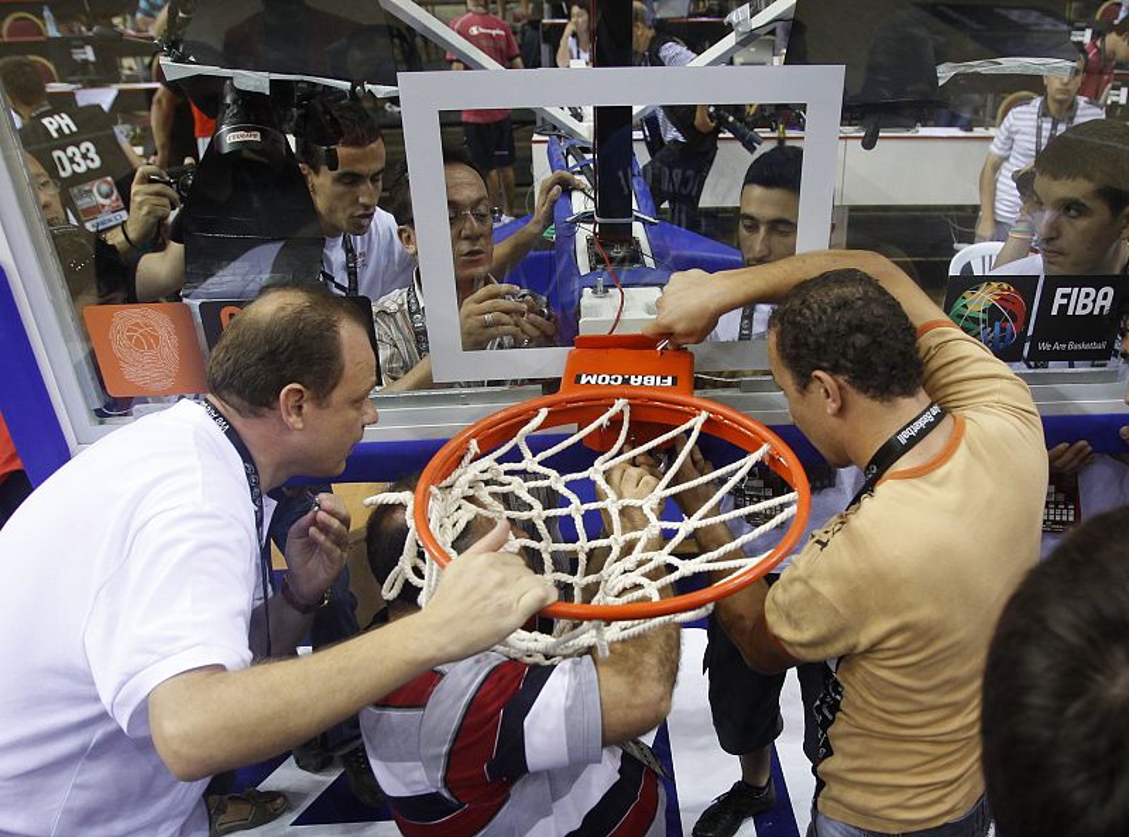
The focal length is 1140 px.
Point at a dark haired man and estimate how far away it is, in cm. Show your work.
Position in the image: (888, 531)
Endpoints: (854, 251), (922, 832)
Size in pixels = √((922 − 854)² + (832 − 251)²) = 585 px
Real size ≈ 68.9 cm
Distance from the camera = focal length × real size ÷ size in pixels = 1140 × 68.9 ÷ 585 = 134.3 cm
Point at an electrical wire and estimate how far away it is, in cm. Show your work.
Position in the image: (614, 280)
Endpoints: (599, 236), (614, 332)
Size in pixels = √((614 − 599)² + (332 − 236)²) = 97 px
Real size ≈ 14.4 cm
Distance from the camera = focal length × real size ÷ size in pixels = 1140 × 14.4 ÷ 97 = 169.2 cm
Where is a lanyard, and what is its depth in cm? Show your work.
Position in the image: (254, 500)
Endpoints: (206, 398), (268, 655)
Size in pixels = √((268 − 206)² + (655 − 398)²) = 264 px
Real size ≈ 32.0 cm
Distance from the camera = focal length × real size ÷ size in pixels = 1140 × 32.0 ÷ 264 = 138.2 cm
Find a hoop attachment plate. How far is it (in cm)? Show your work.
Position in the image: (625, 376)
Endpoints: (562, 377), (693, 377)
Size in pixels = 693 − 562 = 131 px
Real size ≈ 18.2 cm
Distance from the camera = focal length × real size ÷ size in pixels = 1140 × 18.2 ÷ 131 = 158.4 cm
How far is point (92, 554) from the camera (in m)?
1.239
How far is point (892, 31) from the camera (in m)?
1.612
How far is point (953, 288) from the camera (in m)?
1.722
